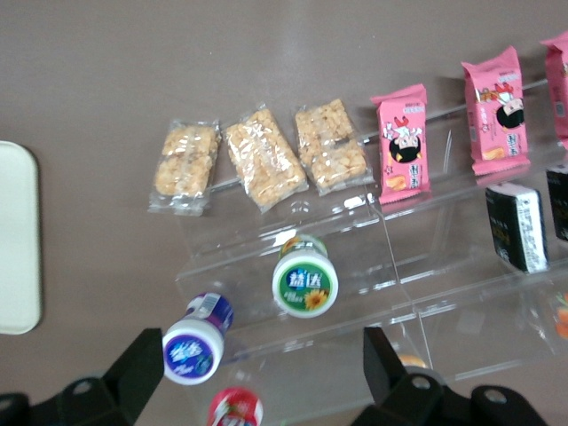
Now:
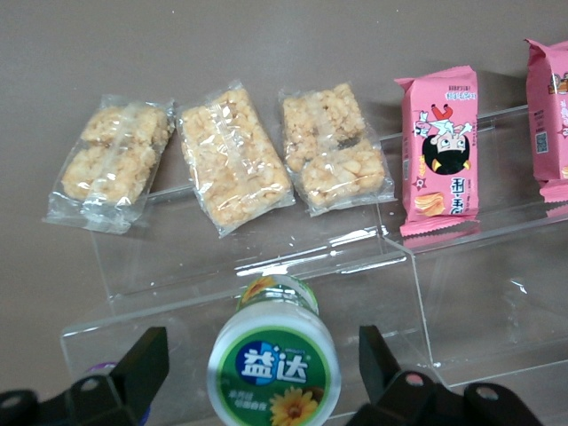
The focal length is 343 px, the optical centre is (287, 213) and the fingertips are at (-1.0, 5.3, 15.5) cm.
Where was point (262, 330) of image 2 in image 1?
[297, 264]
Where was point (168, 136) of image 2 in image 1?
[217, 145]
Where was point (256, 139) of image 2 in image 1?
[280, 146]
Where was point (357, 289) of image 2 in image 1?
[351, 241]
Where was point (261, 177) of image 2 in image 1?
[285, 172]
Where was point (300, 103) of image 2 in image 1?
[307, 116]
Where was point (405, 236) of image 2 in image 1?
[382, 204]
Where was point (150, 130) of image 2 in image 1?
[207, 145]
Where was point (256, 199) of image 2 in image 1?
[283, 187]
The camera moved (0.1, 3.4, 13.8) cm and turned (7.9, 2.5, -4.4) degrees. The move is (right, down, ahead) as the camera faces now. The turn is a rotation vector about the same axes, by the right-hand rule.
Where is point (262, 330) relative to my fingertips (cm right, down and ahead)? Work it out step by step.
In image 1: (297, 264)
Lens distortion: small
Without the rotation = (297, 264) rotated by (-7.9, -2.5, 4.4) degrees = (276, 314)
Shift in y = 314 - 330 = -16 px
Pixels from centre = 314 - 213 = 101 px
Depth = (focal length × move down - pixels from centre × move ahead) / shift = (343 × 3.4 - 101 × 13.8) / (-16) = (1166.2 - 1393.8) / (-16) = -227.6 / (-16) = 14.2 cm
Right of the camera = (x - centre x) × depth / focal length = (262 - 287) × 14.2 / 343 = -1.0 cm
Down from the camera = (y - centre y) × depth / focal length = (330 - 213) × 14.2 / 343 = 4.8 cm
From the fingertips = (right, down, depth) - fingertips = (-1.0, 4.8, 14.2) - (-1.0, 5.3, 15.5) = (0.0, -0.5, -1.3) cm
Between the fingers? yes
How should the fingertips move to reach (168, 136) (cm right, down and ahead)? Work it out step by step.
In image 1: (217, 145)
Lens distortion: small
Without the rotation = (217, 145) rotated by (-7.9, -2.5, 4.4) degrees = (206, 187)
Shift in y = 187 - 136 = 51 px
Pixels from centre = 187 - 213 = -26 px
Depth = (focal length × move down - pixels from centre × move ahead) / shift = (343 × 3.4 - (-26) × 13.8) / 51 = (1166.2 - (-358.8)) / 51 = 1525 / 51 = 29.9 cm
Right of the camera = (x - centre x) × depth / focal length = (168 - 287) × 29.9 / 343 = -10.4 cm
Down from the camera = (y - centre y) × depth / focal length = (136 - 213) × 29.9 / 343 = -6.7 cm
From the fingertips = (right, down, depth) - fingertips = (-10.4, -6.7, 29.9) - (-1.0, 5.3, 15.5) = (-9.4, -12.0, 14.4) cm
Between the fingers? no
